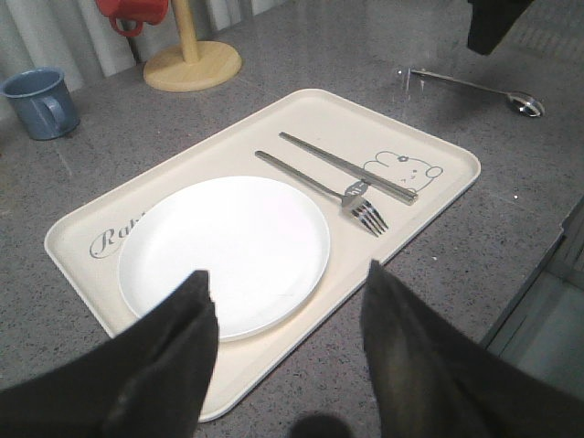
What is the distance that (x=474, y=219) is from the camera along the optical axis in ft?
1.360

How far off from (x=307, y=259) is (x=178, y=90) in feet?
1.242

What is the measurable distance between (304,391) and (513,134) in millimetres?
367

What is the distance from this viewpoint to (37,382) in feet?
0.226

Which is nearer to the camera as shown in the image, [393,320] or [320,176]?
[393,320]

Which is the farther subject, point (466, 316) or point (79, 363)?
point (466, 316)

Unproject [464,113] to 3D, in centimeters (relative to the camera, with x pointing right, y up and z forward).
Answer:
(20.7, 12.6, 53.5)

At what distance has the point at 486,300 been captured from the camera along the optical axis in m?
0.355

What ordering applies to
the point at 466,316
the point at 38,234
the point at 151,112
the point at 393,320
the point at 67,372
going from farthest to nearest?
the point at 151,112 → the point at 38,234 → the point at 466,316 → the point at 393,320 → the point at 67,372

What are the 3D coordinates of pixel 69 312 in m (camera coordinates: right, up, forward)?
(-0.184, -0.077, 0.379)

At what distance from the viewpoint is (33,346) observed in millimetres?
360

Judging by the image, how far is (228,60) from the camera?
2.217 feet

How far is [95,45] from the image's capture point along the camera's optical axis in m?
0.669

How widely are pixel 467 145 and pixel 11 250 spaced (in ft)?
1.573

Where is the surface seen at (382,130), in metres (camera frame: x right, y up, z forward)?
(0.107, 0.105, 0.525)

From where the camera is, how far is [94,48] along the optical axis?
0.674 meters

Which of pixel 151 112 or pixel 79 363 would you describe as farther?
pixel 151 112

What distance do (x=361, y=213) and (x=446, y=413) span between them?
13.39 inches

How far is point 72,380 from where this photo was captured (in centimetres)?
7.0

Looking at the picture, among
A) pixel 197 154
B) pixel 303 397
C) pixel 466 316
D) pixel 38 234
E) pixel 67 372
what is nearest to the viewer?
pixel 67 372

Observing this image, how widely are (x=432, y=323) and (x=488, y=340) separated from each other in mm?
284

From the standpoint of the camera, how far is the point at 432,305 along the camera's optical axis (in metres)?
0.355
